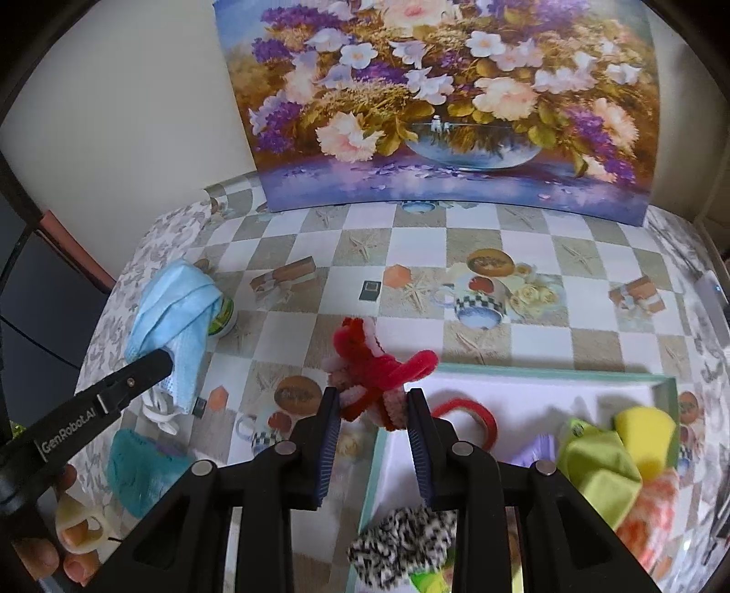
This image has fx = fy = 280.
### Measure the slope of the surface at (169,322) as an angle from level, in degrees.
54

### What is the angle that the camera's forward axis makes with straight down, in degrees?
35

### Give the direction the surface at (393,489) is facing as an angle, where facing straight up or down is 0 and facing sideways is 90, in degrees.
0

